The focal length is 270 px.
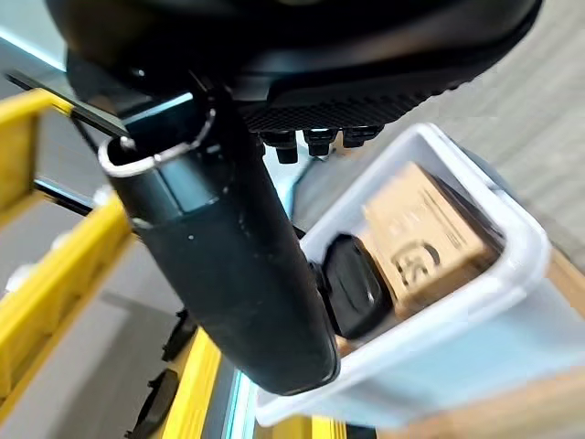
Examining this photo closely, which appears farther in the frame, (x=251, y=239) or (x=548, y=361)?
(x=548, y=361)

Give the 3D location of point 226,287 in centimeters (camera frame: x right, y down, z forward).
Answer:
(-1.5, 1.4, 6.5)

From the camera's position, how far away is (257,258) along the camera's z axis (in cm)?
6.4

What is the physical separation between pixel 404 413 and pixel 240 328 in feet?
1.56

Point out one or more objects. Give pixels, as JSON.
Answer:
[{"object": "carton", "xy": [425, 239]}]

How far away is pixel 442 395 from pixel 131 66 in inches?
19.43

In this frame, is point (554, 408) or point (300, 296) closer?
point (300, 296)

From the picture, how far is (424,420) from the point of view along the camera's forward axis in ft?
1.46

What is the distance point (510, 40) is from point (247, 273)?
68 millimetres

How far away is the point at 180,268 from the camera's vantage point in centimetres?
6.2

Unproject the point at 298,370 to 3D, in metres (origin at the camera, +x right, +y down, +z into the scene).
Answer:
(0.002, 0.044, 0.085)

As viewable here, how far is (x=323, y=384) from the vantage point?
96 millimetres

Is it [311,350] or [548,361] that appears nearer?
[311,350]

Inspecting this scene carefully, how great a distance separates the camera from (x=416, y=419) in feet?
1.45

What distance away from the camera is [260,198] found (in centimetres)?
6.3

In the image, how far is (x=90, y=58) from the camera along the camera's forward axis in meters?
0.04

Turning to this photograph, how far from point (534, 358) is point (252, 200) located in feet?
1.45

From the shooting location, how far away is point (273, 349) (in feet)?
0.25
